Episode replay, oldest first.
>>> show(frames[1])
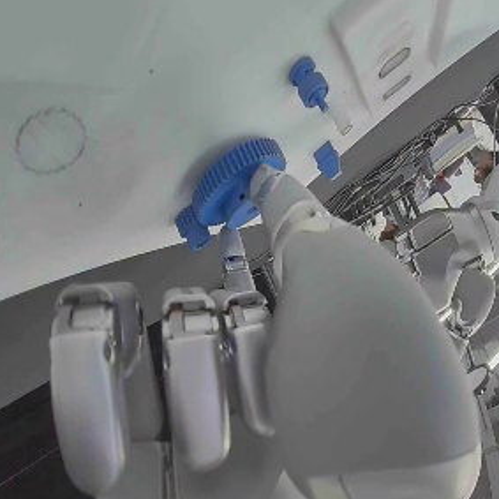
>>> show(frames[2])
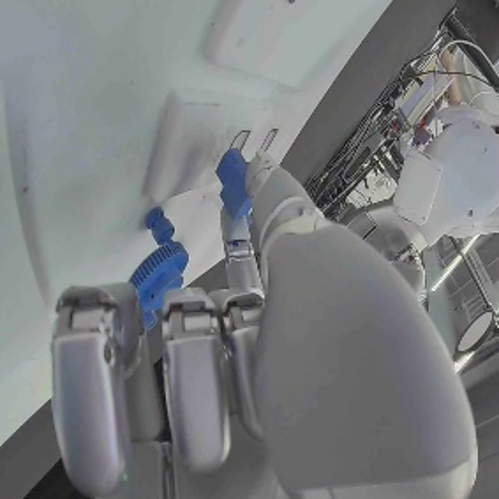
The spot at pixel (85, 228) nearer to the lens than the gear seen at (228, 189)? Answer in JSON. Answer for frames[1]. {"result": true}
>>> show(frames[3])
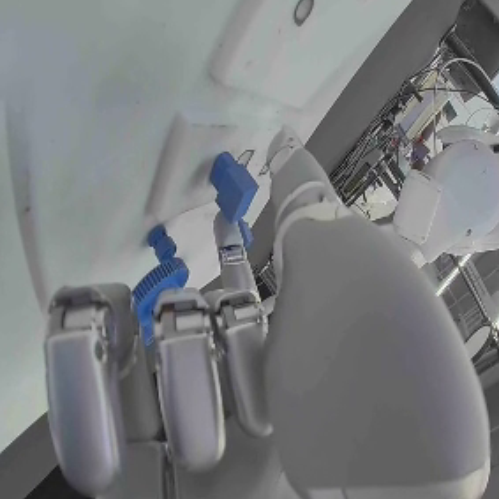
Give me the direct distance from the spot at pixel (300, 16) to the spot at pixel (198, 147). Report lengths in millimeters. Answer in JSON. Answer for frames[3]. {"result_mm": 68}
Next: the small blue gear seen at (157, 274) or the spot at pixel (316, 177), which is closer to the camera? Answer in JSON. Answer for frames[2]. {"result": "small blue gear seen at (157, 274)"}
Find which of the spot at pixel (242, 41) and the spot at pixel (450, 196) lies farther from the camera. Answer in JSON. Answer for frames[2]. {"result": "spot at pixel (450, 196)"}
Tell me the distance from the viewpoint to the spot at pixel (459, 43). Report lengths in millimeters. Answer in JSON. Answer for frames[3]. {"result_mm": 297}
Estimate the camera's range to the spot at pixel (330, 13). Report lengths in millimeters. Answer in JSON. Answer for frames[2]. {"result_mm": 112}
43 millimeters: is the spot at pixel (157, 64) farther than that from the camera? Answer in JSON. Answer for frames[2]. {"result": true}
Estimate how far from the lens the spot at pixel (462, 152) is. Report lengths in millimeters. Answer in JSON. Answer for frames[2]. {"result_mm": 141}
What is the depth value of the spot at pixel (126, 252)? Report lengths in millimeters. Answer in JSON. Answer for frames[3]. {"result_mm": 136}
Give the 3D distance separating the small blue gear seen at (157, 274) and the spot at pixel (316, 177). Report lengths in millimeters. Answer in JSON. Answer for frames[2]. {"result_mm": 432}
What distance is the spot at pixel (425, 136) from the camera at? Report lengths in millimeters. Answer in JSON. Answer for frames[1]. {"result_mm": 433}
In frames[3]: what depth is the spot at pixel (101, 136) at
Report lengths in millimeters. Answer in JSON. {"result_mm": 76}
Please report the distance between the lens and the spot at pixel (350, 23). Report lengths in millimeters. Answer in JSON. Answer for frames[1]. {"result_mm": 76}
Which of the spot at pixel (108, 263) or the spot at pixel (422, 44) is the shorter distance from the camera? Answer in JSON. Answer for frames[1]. {"result": "spot at pixel (422, 44)"}
